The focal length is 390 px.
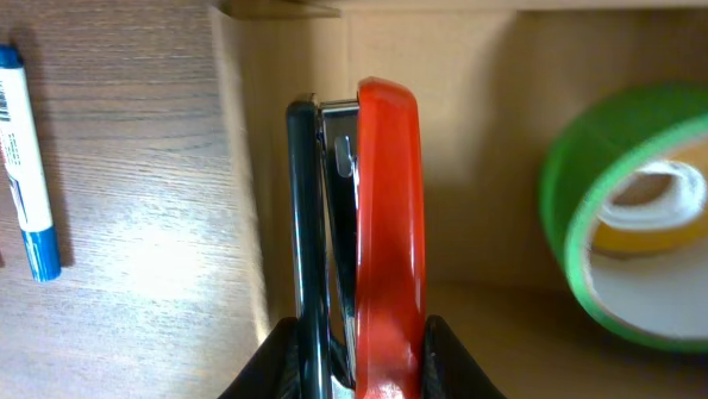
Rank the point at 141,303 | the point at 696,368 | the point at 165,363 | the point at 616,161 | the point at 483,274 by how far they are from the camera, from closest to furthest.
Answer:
the point at 616,161 → the point at 696,368 → the point at 483,274 → the point at 141,303 → the point at 165,363

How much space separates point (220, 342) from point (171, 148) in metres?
0.133

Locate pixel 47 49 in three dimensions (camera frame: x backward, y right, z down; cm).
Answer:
(-19.0, -14.9, -7.3)

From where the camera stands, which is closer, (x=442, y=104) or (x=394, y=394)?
(x=394, y=394)

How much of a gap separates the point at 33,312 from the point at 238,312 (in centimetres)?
16.1

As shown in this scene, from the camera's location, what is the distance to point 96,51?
18.5 centimetres

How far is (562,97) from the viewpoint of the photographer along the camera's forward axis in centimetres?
15.6

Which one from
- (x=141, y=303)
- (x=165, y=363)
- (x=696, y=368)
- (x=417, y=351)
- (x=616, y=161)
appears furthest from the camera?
(x=165, y=363)

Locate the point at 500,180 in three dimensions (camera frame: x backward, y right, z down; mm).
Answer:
(-175, 67, -9)

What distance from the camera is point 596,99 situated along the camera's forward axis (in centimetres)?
15.3

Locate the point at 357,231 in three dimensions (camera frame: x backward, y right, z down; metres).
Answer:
(-0.077, 0.001, 0.006)

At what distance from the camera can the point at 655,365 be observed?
0.149 m

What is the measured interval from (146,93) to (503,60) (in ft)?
0.543

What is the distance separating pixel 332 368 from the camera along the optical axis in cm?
8.3

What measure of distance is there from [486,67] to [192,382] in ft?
0.927

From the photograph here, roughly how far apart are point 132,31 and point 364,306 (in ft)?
0.573

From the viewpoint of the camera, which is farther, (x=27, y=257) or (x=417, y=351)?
(x=27, y=257)

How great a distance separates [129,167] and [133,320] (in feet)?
0.380

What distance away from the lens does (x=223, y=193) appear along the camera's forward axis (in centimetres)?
20.7

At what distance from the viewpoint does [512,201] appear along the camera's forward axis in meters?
0.178

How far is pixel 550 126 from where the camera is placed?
0.529ft

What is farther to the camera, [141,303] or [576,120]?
[141,303]

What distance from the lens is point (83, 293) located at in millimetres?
261
